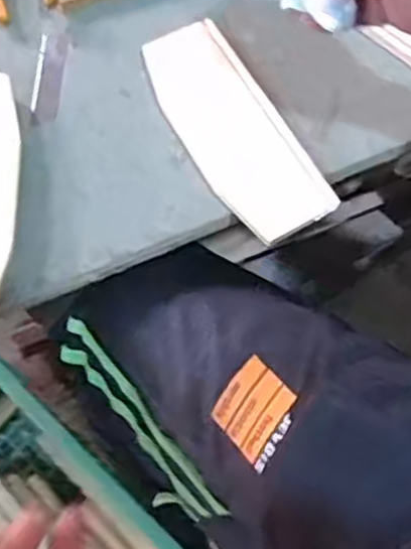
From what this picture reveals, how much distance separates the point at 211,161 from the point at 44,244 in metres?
0.129

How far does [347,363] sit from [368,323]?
49.7 centimetres

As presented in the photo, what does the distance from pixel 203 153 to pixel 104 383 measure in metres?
0.183

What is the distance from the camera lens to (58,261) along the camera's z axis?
1.559 feet

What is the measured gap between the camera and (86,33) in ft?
1.733

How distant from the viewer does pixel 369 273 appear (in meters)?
0.944

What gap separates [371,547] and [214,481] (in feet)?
0.342

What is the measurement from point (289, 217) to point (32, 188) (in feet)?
0.597

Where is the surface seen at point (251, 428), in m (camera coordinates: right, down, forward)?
(0.028, 0.091, 0.435)

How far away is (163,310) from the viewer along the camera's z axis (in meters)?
0.494

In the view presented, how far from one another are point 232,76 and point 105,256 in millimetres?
164

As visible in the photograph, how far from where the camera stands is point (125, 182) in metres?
0.490

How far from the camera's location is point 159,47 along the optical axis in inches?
20.48

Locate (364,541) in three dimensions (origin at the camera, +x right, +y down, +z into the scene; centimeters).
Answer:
(8.5, 14.0, 38.9)

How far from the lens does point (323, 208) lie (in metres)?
0.480

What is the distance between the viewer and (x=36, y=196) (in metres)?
0.489

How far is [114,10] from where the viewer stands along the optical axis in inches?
20.86

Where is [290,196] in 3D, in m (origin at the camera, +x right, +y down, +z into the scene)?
(0.060, -0.056, 0.484)
